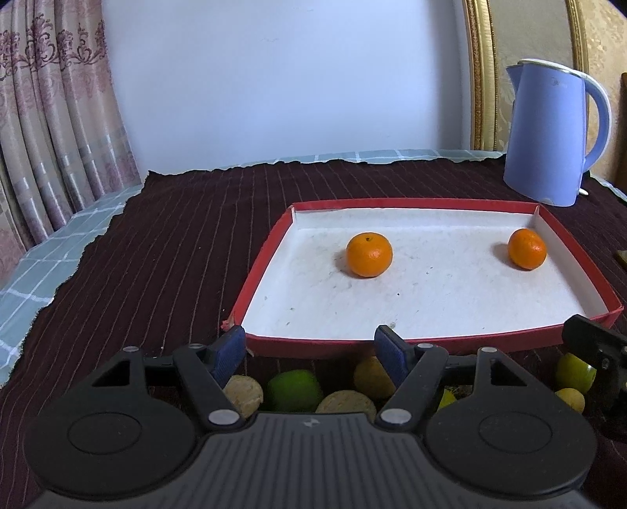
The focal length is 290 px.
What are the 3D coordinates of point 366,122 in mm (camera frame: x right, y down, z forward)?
(168, -415, 800)

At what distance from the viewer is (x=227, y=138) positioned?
904 millimetres

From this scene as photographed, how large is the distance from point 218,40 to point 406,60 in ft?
1.903

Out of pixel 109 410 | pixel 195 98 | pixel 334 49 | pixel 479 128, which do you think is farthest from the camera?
pixel 195 98

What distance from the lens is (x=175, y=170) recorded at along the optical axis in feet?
3.289

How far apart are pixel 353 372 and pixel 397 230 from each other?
0.192m

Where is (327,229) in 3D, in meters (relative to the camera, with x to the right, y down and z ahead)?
(0.020, -0.037, 0.343)

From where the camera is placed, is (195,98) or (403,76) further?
(195,98)

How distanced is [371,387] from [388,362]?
5.3 cm

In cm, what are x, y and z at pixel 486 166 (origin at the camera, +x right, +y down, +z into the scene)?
(35.1, -18.8, 48.8)

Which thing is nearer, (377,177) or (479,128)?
(377,177)

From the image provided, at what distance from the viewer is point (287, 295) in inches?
10.34

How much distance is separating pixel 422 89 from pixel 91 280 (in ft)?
2.956

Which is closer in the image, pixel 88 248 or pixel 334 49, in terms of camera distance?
pixel 88 248

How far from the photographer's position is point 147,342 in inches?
9.03

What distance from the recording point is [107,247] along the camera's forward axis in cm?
39.8

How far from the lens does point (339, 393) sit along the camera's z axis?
0.485 ft

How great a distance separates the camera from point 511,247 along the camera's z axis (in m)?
0.244

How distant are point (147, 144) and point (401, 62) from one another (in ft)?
3.107

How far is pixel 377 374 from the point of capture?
6.42 inches

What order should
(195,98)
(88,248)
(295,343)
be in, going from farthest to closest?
(195,98) → (88,248) → (295,343)

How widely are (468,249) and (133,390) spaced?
1.018 feet

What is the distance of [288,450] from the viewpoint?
50mm
